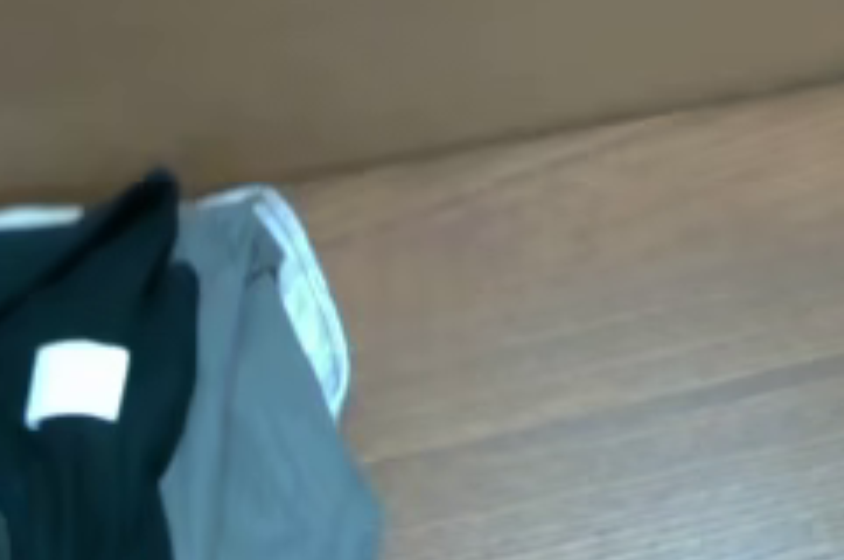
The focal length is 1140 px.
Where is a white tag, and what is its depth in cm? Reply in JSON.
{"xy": [75, 365], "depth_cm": 38.1}
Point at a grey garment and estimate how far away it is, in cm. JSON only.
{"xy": [271, 502], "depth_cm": 43.2}
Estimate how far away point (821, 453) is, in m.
0.525
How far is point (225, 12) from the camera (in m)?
0.507
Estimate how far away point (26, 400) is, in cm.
38.3
